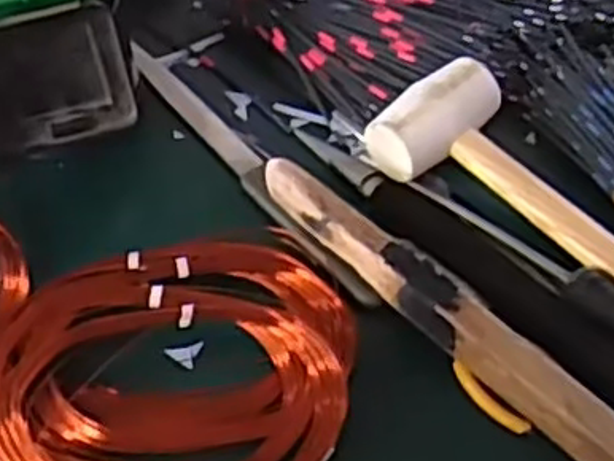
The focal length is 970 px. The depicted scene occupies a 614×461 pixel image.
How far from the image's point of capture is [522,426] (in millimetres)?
470

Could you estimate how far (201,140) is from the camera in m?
0.609

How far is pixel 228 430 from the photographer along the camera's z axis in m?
0.478

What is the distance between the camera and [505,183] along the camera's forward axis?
0.538 metres

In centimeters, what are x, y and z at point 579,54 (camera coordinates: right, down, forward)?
(17.2, -11.1, 60.5)

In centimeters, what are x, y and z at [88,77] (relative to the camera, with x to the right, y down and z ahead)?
(-12.6, -8.8, 56.4)

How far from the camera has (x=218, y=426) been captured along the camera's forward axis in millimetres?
481

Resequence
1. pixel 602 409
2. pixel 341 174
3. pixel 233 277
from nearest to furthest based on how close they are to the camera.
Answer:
pixel 602 409 < pixel 233 277 < pixel 341 174

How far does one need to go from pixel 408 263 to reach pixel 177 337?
12.5 centimetres

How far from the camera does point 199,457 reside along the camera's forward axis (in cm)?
47.3

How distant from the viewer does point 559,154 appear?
582mm

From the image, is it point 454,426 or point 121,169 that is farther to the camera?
point 121,169

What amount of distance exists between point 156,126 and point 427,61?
0.176 m

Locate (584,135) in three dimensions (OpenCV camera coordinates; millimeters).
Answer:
(164, -56, 565)

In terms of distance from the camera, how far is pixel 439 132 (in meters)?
0.553

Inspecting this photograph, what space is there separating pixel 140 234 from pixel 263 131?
104 millimetres

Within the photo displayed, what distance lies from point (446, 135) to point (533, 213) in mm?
69

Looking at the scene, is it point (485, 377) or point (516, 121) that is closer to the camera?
point (485, 377)

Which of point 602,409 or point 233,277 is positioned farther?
point 233,277

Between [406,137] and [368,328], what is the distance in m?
0.112

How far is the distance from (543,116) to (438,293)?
16.4cm

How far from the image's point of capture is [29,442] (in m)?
0.467

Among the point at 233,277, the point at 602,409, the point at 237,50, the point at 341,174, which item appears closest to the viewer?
the point at 602,409
